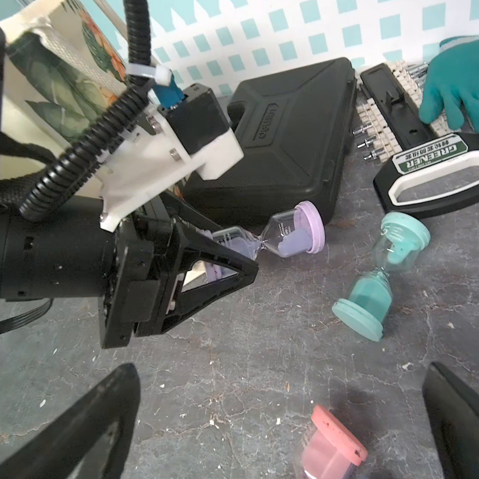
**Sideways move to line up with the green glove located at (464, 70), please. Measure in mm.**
right by 218 mm

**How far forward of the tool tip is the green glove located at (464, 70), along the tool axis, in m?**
approx. 0.332 m

